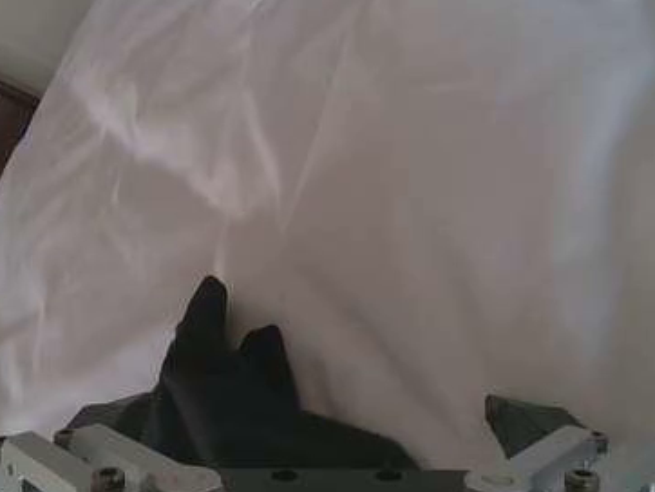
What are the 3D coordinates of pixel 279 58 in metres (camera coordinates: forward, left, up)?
(0.432, 0.030, 0.114)

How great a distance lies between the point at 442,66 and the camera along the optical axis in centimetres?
29.1

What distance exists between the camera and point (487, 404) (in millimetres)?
214

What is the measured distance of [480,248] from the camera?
0.243 metres

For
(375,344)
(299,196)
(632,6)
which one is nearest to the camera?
(632,6)

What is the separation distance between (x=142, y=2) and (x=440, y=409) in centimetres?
69.2

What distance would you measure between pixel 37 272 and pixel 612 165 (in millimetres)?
667

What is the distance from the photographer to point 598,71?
230 mm

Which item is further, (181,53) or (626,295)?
(181,53)

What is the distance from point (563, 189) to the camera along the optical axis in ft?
0.736

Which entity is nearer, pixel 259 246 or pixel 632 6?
pixel 632 6

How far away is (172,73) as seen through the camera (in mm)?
596

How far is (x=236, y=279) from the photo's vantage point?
0.391 metres

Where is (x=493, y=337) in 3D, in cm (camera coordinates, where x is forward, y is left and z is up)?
(22.8, -5.2, -2.9)

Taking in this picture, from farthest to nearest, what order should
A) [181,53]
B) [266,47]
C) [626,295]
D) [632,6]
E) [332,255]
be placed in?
[181,53] → [266,47] → [332,255] → [632,6] → [626,295]

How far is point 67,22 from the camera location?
3146 millimetres

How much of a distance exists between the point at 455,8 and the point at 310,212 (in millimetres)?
113

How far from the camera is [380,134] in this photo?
12.25 inches

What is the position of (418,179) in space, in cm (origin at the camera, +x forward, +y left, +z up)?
(28.0, -3.5, 2.6)

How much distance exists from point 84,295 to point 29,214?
1.334 ft

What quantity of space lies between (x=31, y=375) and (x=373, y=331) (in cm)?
44.2

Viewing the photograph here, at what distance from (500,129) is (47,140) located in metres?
0.965

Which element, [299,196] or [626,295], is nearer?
[626,295]
